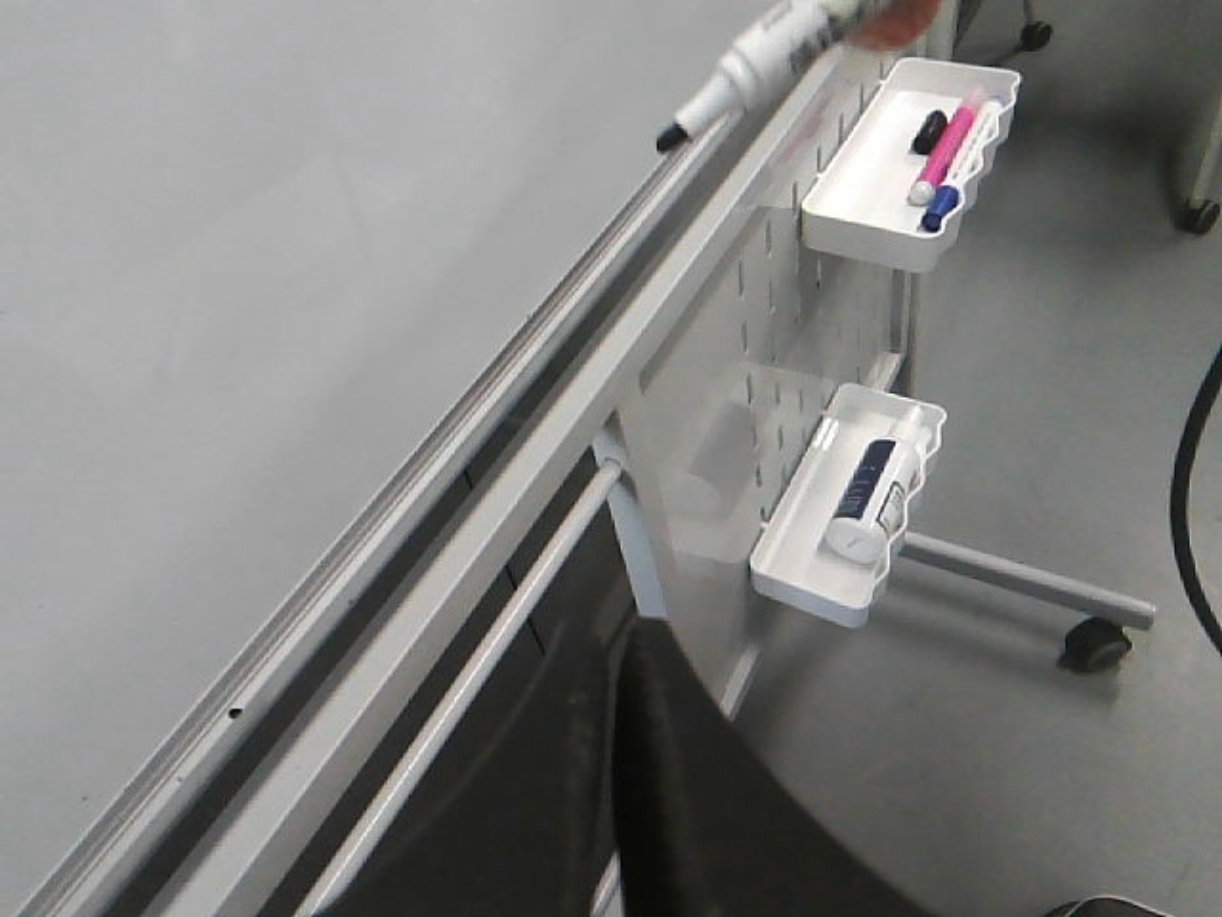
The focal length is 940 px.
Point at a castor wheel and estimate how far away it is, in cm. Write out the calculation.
Location: (1093, 646)
Opposite edges: (1088, 672), (1106, 620)
Size in the image = √((1106 - 1088)² + (672 - 620)²) = 55 px
True size ≈ 6.3 cm
Depth = focal length × true size / size in the image = 940 × 6.3 / 55 = 107.7 cm
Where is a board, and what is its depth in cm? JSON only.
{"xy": [231, 287], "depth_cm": 21.1}
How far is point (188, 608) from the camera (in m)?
0.220
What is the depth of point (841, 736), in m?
1.044
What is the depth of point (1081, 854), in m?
0.925
